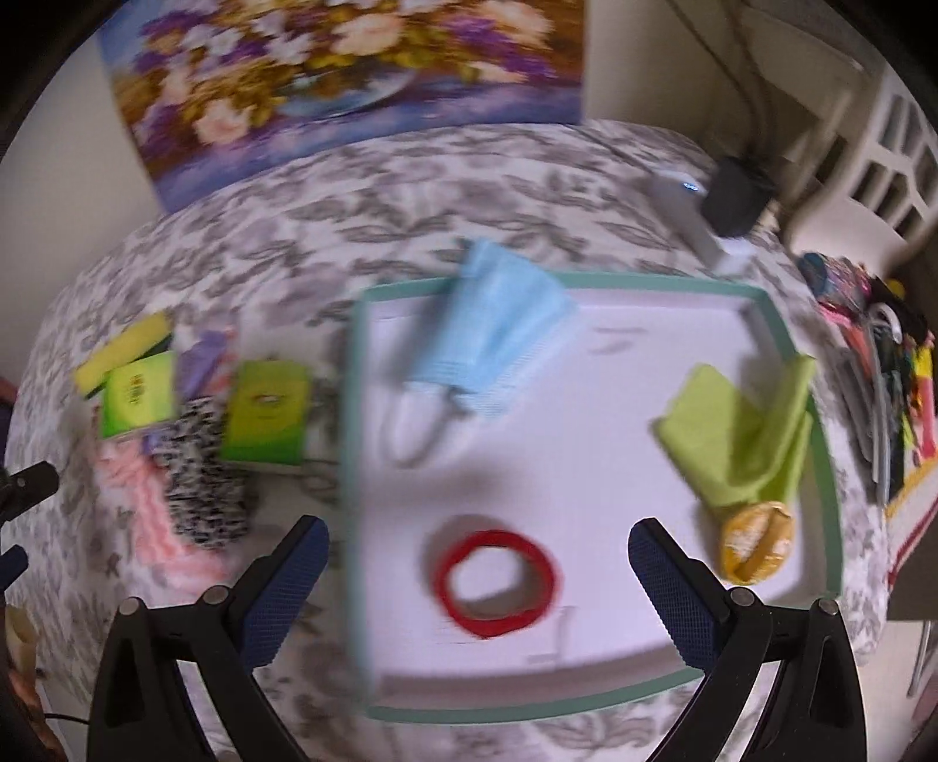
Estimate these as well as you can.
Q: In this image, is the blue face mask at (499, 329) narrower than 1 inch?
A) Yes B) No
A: B
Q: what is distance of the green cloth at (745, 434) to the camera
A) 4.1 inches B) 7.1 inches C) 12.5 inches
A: B
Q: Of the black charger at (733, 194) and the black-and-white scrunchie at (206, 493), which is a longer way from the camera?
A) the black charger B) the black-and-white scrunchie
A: A
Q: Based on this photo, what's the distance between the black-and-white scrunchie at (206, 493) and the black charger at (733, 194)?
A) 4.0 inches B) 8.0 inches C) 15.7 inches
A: C
